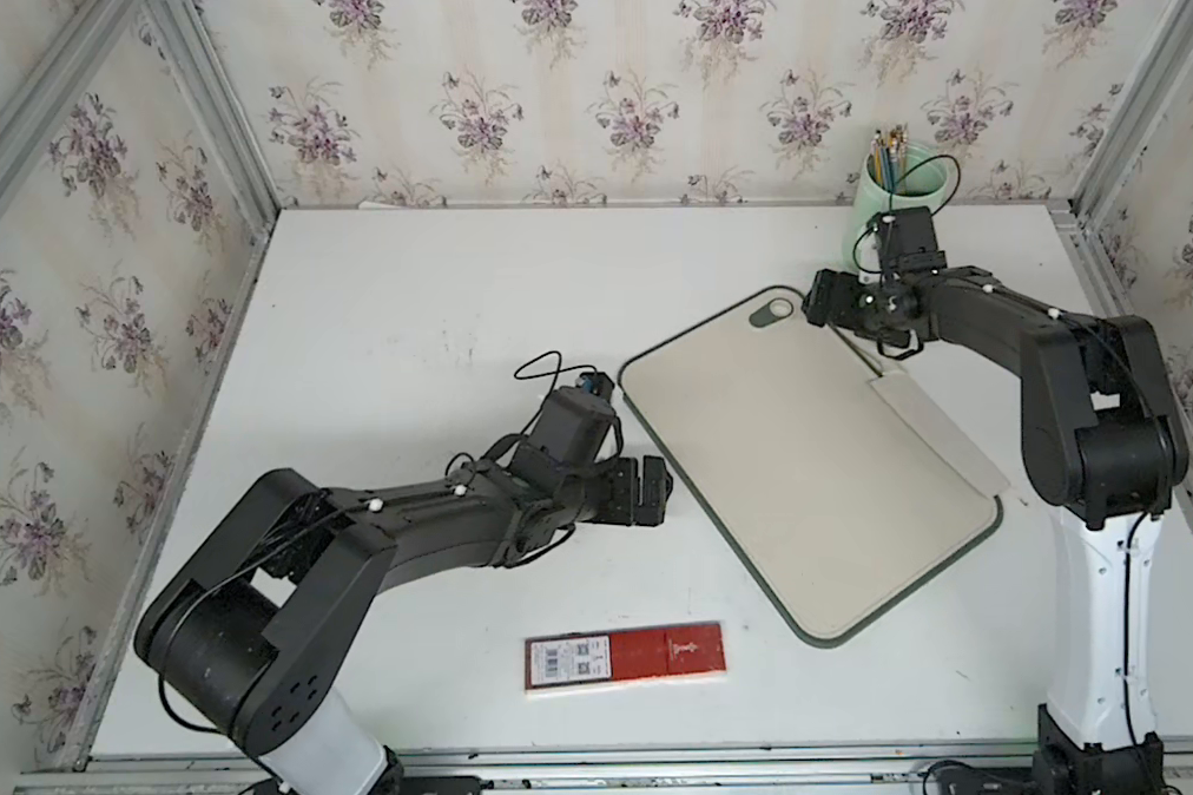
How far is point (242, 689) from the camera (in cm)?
44.3
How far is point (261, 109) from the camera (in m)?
1.147
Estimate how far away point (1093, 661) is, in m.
0.633
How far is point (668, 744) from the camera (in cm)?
79.4
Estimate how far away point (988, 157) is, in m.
1.228
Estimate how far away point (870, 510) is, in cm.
94.2
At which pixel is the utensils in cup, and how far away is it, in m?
(889, 150), 1.049 m
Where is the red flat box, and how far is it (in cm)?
(602, 656), 82.4 cm
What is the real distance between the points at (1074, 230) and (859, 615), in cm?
69.9
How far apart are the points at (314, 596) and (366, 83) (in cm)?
80.8
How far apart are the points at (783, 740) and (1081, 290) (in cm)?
70.7
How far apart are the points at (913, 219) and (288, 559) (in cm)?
65.7
